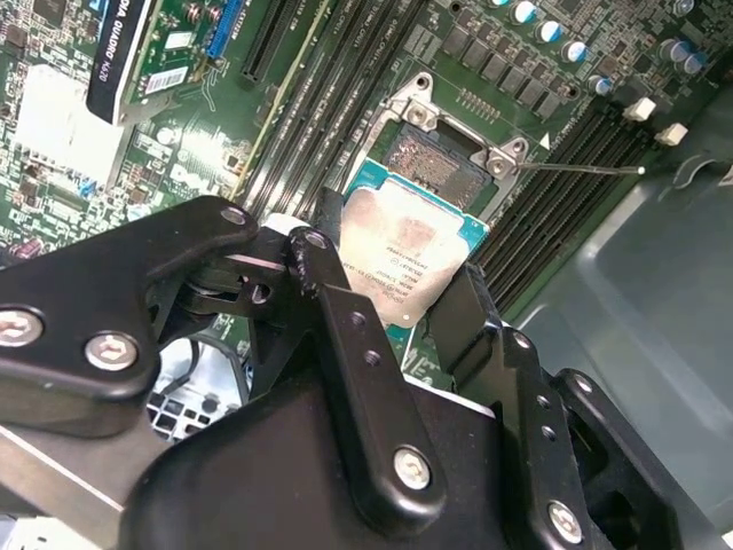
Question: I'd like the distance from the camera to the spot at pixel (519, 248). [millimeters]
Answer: 245 mm.

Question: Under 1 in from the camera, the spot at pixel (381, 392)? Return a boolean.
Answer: False

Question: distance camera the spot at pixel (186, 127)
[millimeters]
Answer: 217 mm.

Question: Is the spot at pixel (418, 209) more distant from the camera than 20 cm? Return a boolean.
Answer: False

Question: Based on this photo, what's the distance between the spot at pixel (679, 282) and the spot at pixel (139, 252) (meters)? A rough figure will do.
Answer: 0.20 m.

